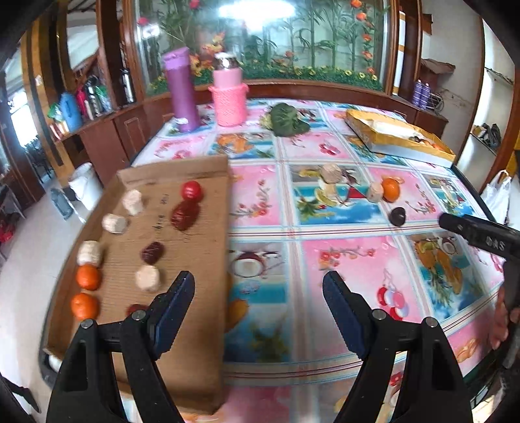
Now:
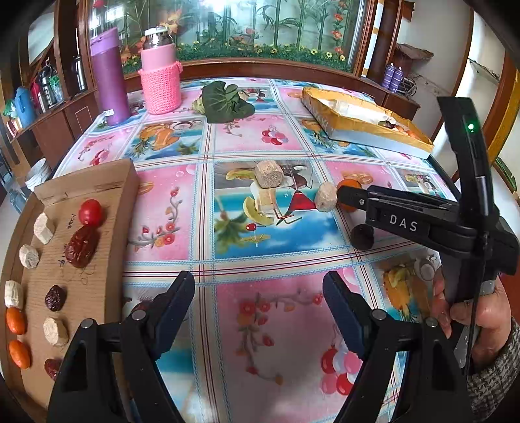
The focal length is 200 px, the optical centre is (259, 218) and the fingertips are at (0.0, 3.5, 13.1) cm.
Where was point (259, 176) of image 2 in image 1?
[325, 173]
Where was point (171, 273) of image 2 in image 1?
[267, 233]
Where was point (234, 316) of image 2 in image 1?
[316, 260]
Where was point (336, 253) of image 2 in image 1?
[381, 226]
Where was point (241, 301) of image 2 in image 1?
[320, 251]
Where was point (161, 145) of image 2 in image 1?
[241, 150]
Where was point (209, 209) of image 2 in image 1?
[290, 194]
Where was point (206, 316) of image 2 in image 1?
[296, 260]
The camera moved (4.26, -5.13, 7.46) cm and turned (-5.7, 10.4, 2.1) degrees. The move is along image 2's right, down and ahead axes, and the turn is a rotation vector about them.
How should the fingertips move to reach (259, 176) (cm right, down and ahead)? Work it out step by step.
In image 1: (325, 173)
Lens distortion: too large to triangulate
Depth ≈ 20.6 cm
Right of the camera ≈ 0.1 cm
Down from the camera ≈ -4.5 cm
Offset = (right, down, depth) − fingertips = (0.1, -4.5, 20.6) − (0.0, 3.5, 13.1) = (0.1, -8.0, 7.5) cm
Would the fingertips close on that exact spot? no
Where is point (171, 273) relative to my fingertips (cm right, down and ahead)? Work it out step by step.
In image 1: (267, 233)
Lens distortion: too large to triangulate
Depth ≈ 15.2 cm
Right of the camera ≈ -7.4 cm
Down from the camera ≈ 4.6 cm
Offset = (right, down, depth) − fingertips = (-7.4, 4.6, 15.2) − (0.0, 3.5, 13.1) = (-7.4, 1.1, 2.1) cm
Would the fingertips close on that exact spot? no
